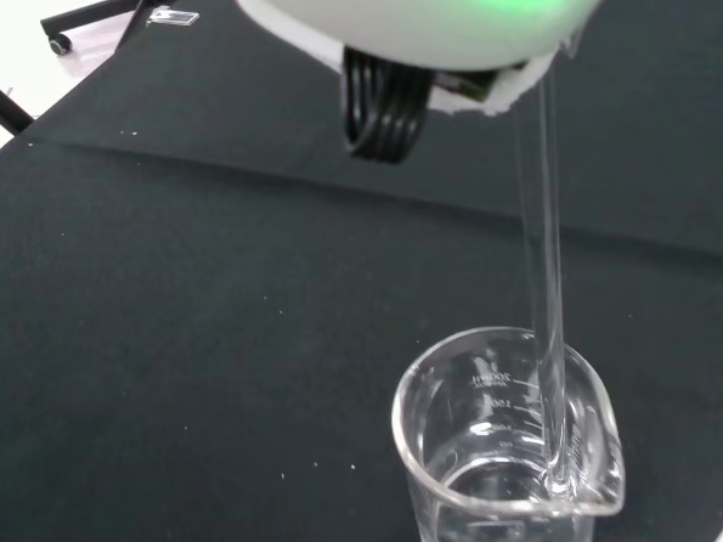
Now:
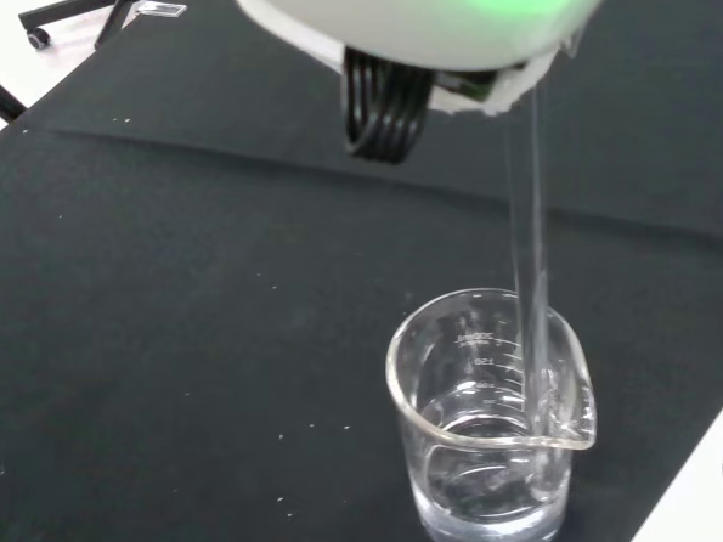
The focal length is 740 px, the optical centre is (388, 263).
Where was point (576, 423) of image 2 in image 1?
[602, 480]
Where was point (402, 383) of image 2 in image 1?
[407, 430]
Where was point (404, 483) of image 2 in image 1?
[413, 530]
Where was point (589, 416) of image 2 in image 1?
[617, 473]
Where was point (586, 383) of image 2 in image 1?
[613, 437]
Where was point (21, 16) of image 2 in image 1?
[43, 22]
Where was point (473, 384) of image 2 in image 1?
[488, 426]
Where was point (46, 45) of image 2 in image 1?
[68, 51]
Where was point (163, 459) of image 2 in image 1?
[158, 499]
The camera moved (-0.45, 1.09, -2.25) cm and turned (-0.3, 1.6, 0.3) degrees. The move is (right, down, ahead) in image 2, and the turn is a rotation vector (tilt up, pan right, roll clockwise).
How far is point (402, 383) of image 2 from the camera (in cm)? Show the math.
Same point in image 1: (407, 430)
Lens distortion: small
Without the rotation = (407, 430) rotated by (0.3, -1.6, -0.3) degrees = (387, 426)
Disparity in y = 426 − 383 = 43 px
Pixels from centre = 426 − 263 = 163 px
Depth = (focal length × move down − pixels from centre × move ahead) / disparity = (740 × 1.09 − 163 × (-2.25)) / 43 = (806.6 − (-366.75)) / 43 = 1173.35 / 43 = 27.3 cm
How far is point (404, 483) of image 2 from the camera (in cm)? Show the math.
Same point in image 1: (413, 530)
Lens distortion: small
Without the rotation = (413, 530) rotated by (0.3, -1.6, -0.3) degrees = (394, 525)
Disparity in y = 525 − 483 = 42 px
Pixels from centre = 525 − 263 = 262 px
Depth = (focal length × move down − pixels from centre × move ahead) / disparity = (740 × 1.09 − 262 × (-2.25)) / 42 = (806.6 − (-589.5)) / 42 = 1396.1 / 42 = 33.2 cm
